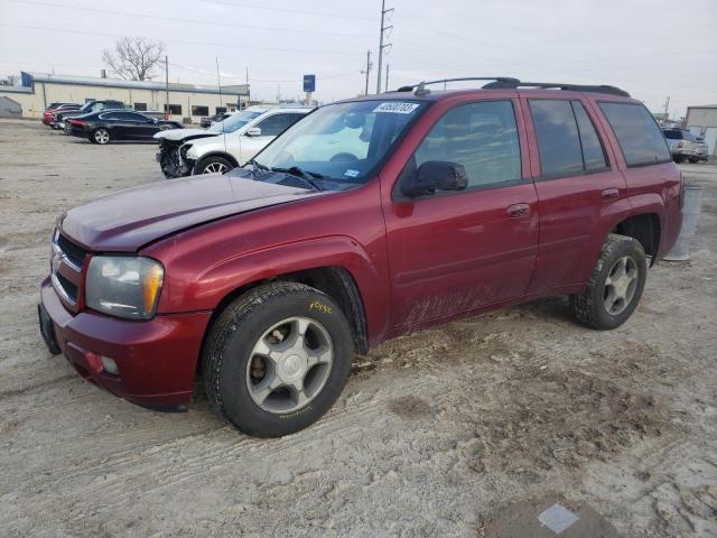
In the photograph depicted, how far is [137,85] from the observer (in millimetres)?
63406

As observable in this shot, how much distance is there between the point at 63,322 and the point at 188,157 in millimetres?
7879

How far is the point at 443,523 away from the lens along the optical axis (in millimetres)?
2266

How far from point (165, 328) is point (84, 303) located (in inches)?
18.2

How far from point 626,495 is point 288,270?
1.84m

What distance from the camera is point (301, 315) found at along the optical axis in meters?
2.69

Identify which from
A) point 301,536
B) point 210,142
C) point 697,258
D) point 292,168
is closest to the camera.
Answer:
point 301,536

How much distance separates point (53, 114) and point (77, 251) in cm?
3353

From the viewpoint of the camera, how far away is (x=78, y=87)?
6075 cm

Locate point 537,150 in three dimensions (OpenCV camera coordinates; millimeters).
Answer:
(1182, -782, 3627)

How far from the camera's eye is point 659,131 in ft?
15.3

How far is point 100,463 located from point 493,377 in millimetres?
2307

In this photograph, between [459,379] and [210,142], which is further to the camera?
[210,142]

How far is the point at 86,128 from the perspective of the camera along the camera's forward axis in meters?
22.8

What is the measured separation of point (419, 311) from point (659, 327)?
2.46 meters

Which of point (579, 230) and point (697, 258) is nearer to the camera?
point (579, 230)

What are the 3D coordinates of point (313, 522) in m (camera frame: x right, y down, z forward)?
(-0.19, 1.04, 2.25)

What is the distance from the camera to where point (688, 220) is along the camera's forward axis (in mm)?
6676

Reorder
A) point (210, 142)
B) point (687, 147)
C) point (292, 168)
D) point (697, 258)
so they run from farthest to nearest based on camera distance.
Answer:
point (687, 147) → point (210, 142) → point (697, 258) → point (292, 168)

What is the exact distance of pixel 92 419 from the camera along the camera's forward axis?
2936 mm

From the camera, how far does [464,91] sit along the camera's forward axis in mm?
3480

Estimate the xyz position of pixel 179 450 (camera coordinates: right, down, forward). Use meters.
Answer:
(-0.89, 0.90, 2.72)

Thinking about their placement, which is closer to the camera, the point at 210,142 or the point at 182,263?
the point at 182,263
